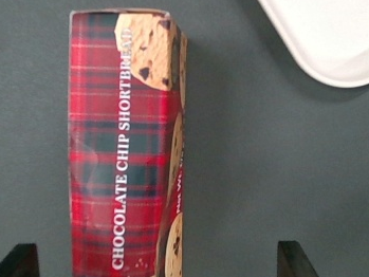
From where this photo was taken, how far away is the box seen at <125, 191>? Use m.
0.160
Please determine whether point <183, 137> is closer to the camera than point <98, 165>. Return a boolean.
false
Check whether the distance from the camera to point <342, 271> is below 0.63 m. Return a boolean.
true
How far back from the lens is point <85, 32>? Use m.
0.154
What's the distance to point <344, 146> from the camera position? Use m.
0.248
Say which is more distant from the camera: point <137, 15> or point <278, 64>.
point <278, 64>
